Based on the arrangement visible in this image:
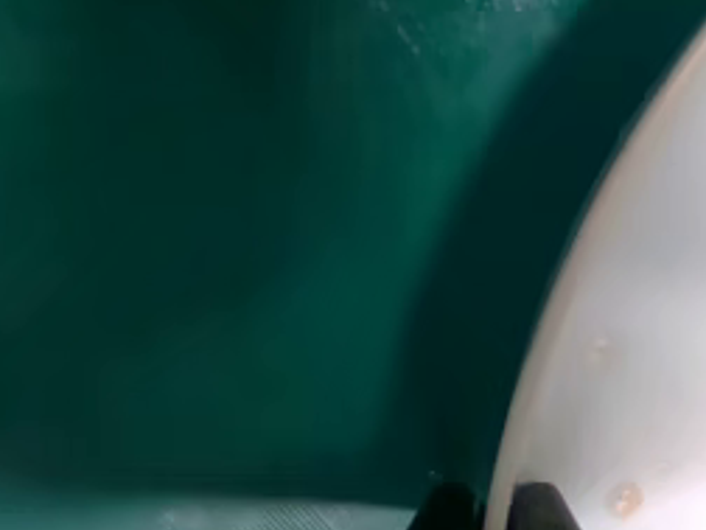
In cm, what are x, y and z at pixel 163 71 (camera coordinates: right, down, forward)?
(-1.7, -1.8, 8.6)

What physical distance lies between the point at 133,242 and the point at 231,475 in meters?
0.03

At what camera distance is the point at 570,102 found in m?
0.09

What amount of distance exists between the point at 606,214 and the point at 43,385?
58 mm

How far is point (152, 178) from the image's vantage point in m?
0.09

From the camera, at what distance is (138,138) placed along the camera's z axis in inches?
3.45

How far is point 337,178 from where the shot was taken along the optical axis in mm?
90

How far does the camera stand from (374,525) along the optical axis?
4.03 inches

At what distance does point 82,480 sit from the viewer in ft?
0.33

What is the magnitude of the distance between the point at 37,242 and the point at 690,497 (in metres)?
0.07

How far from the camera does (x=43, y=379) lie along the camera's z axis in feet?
0.31

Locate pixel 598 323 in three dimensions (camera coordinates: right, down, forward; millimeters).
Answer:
(25, 6, 90)

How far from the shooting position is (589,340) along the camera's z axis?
91 mm

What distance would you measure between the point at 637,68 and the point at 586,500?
47 millimetres

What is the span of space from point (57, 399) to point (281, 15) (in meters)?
0.04

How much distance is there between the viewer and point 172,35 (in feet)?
0.28

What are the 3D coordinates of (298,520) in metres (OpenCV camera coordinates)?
(-0.005, 0.027, 0.102)
